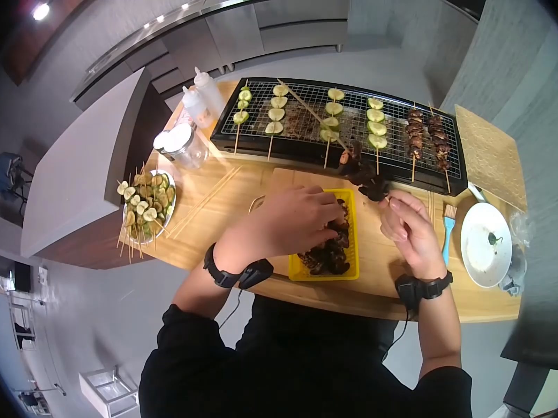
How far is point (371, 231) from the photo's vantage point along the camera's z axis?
0.394m

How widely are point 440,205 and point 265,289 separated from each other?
1.419 ft

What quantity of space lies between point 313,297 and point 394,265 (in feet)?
0.563

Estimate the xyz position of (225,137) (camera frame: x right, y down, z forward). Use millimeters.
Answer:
(-129, -172, 484)

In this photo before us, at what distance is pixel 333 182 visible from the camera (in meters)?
0.435

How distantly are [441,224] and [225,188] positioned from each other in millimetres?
512

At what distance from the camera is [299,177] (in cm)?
45.2

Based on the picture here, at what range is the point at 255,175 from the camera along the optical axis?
1.613 feet

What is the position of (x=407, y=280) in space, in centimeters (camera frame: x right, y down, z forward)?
(22.5, 12.5, 31.2)

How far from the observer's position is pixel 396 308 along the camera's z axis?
13.62 inches

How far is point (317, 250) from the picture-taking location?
36.6cm

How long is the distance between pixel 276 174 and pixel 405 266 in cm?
33.5

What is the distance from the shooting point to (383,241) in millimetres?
385

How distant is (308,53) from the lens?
5.804 feet

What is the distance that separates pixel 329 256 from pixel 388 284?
13.9 cm

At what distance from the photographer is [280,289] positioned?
390 mm

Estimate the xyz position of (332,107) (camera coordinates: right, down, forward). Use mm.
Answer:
(117, -231, 436)
